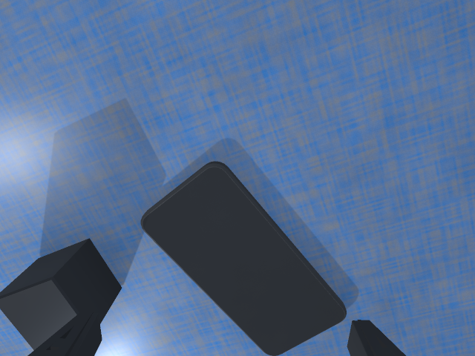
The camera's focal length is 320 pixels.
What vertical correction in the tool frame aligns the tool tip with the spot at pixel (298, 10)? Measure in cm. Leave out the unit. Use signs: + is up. 12.1
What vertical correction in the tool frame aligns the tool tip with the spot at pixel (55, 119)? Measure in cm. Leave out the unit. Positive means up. 5.9
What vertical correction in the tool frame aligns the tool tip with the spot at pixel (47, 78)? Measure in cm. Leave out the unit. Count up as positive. 8.4
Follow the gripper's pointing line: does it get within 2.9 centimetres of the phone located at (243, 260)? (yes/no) no
